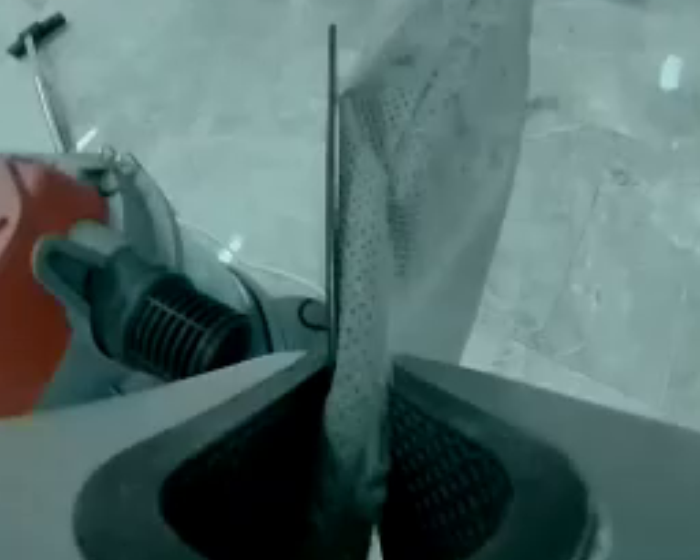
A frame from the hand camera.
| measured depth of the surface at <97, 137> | 0.857 m |
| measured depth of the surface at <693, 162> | 0.561 m |
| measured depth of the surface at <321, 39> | 0.835 m |
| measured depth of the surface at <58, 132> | 0.847 m |
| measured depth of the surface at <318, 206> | 0.675 m |
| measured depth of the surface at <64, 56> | 1.071 m |
